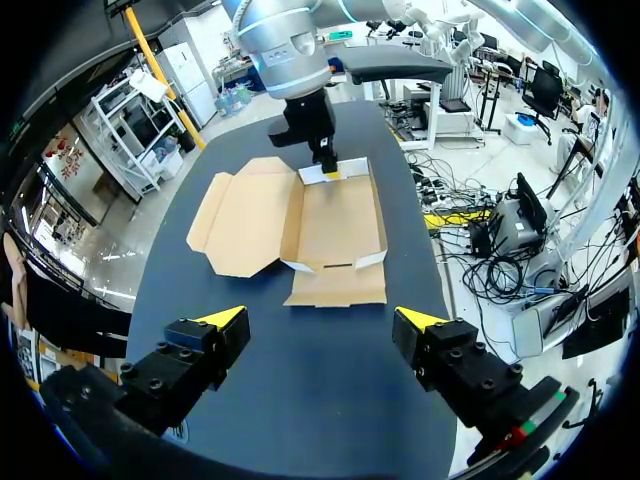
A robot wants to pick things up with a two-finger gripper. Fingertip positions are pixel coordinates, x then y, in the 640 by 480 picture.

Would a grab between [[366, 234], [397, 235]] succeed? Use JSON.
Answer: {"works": true}

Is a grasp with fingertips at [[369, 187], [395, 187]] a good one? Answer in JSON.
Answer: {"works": false, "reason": "off_balance"}

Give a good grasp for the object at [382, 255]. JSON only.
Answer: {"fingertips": [[368, 218], [389, 220]]}

